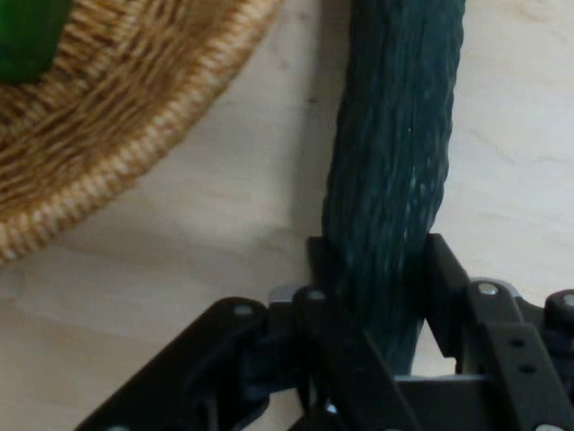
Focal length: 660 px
What's the range from the camera to the surface at [424, 289]?
=> Around 18.8 centimetres.
Where in the image do you see the dark green cucumber, and how far from the camera (in centimetres)?
=> [400, 100], 18.2 centimetres
Where in the image can you see a wicker basket?
=> [138, 100]
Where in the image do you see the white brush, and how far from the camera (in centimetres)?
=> I can't answer that: there isn't a white brush in the photo.
Report the depth value at the surface at [358, 346].
=> 12.2 centimetres or so.
